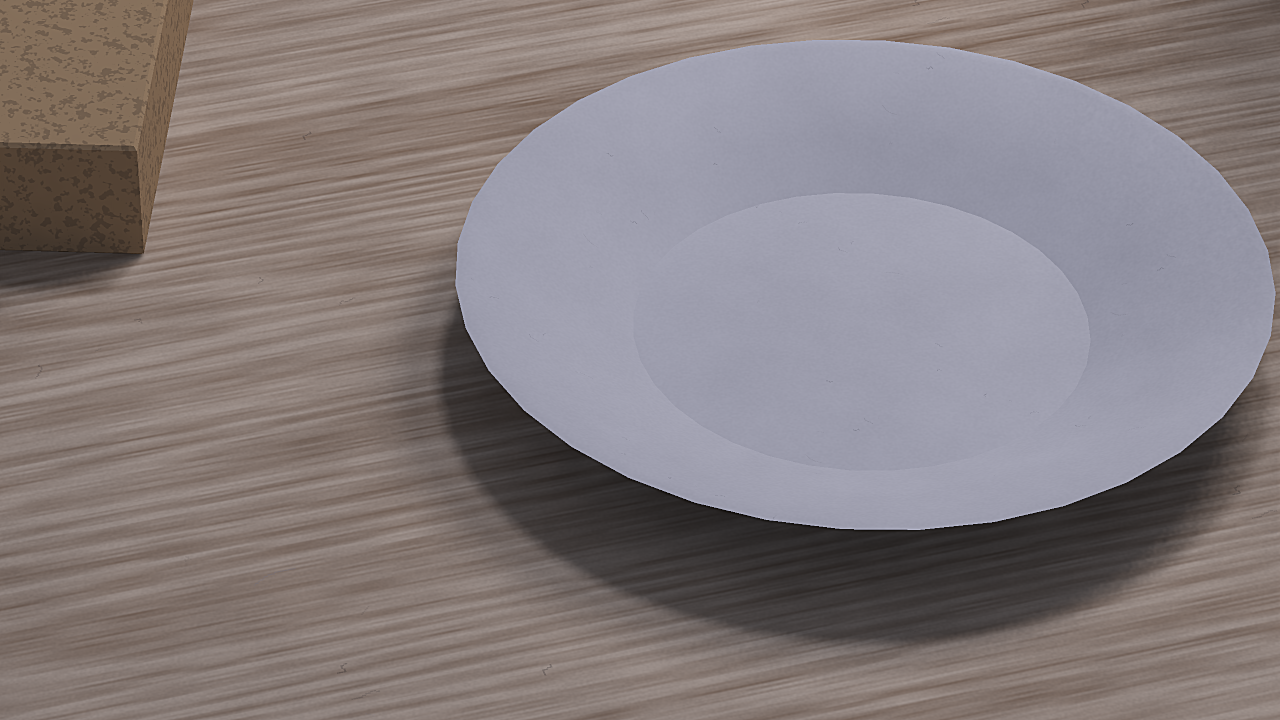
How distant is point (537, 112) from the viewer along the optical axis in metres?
1.022

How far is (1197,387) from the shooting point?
920mm

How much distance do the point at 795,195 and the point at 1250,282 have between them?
105mm

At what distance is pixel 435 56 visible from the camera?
103.9 centimetres

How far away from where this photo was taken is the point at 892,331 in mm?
954

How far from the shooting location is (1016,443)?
92.3 cm

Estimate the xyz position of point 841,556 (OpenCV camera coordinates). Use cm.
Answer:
(4.0, 3.9, 90.3)

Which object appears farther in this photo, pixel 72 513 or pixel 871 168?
pixel 871 168

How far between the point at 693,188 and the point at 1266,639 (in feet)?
0.573

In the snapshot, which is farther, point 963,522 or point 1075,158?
point 1075,158

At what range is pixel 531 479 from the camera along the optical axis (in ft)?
3.020

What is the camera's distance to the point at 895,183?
993mm

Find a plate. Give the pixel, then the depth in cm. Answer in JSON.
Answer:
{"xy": [865, 284], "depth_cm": 96.6}

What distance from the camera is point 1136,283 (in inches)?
37.76

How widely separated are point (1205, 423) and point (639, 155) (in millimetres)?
149

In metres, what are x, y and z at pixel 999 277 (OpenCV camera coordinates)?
(0.076, -0.017, 0.969)

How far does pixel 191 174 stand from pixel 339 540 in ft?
0.424

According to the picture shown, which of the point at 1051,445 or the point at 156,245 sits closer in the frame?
the point at 1051,445
